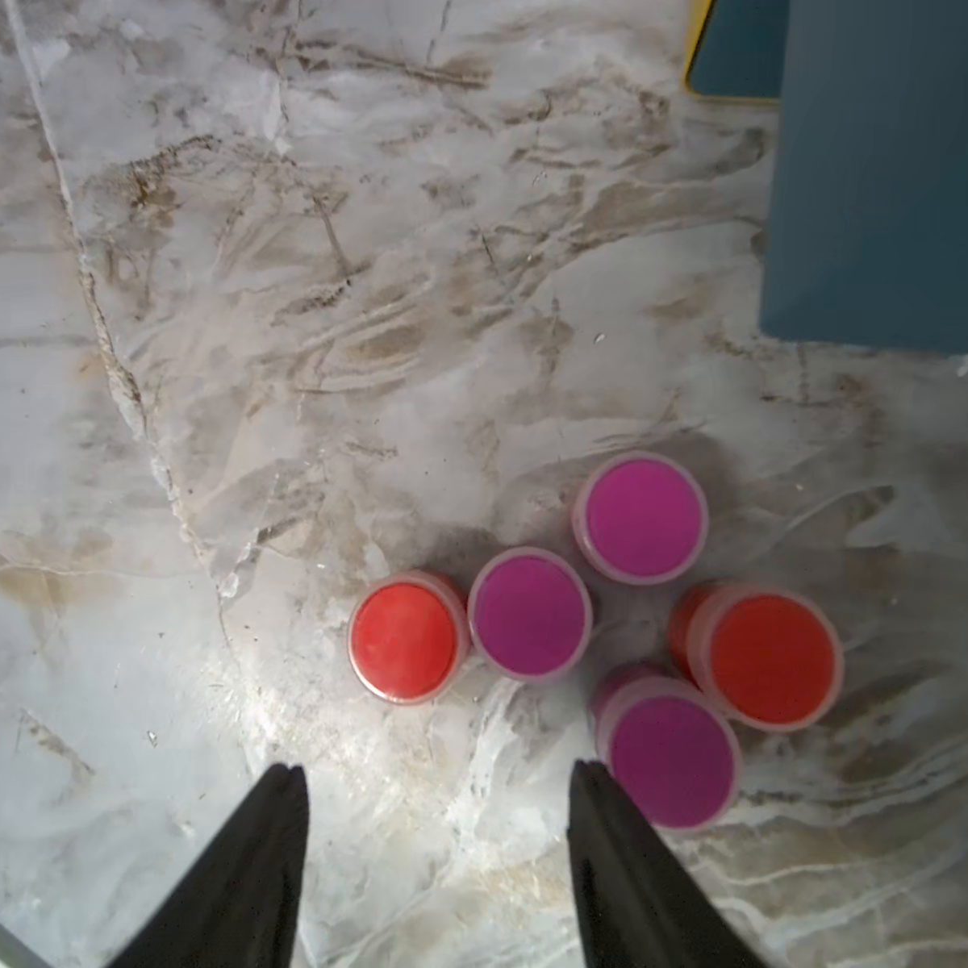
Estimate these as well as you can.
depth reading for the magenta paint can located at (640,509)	0.14 meters
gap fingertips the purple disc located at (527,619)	0.06 meters
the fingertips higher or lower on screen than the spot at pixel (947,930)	higher
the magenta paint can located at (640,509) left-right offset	0.05 meters to the right
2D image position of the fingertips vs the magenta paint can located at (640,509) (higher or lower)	lower
